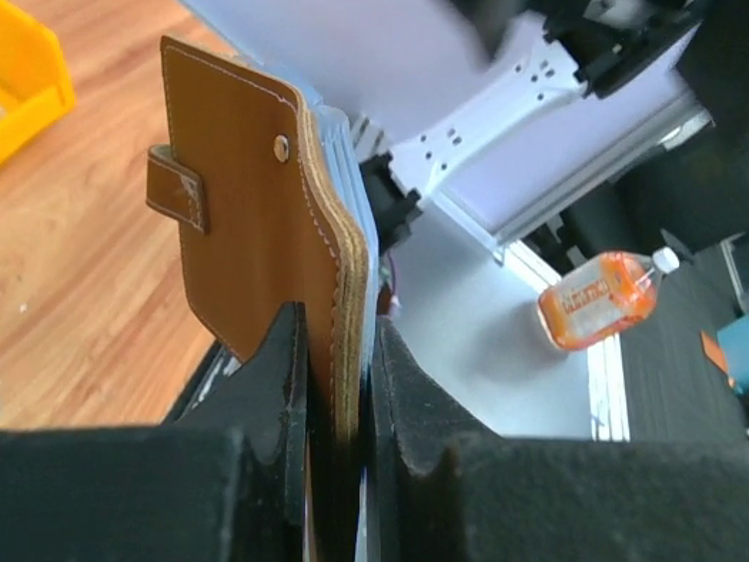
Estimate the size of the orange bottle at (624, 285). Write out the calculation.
Real size ≈ 20.0 cm
Edges: (543, 326), (676, 259)
Size in the image = sqrt((676 - 543)^2 + (326 - 259)^2) = 149 px
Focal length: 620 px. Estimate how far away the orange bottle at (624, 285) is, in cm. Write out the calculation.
Distance from the camera = focal length * real size / size in the image = 620 * 20.0 / 149 = 83.2 cm
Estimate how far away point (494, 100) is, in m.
0.573
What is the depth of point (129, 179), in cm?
59.7
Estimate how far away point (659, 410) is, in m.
2.843
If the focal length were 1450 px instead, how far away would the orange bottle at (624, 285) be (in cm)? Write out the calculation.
Distance from the camera = focal length * real size / size in the image = 1450 * 20.0 / 149 = 194.6 cm
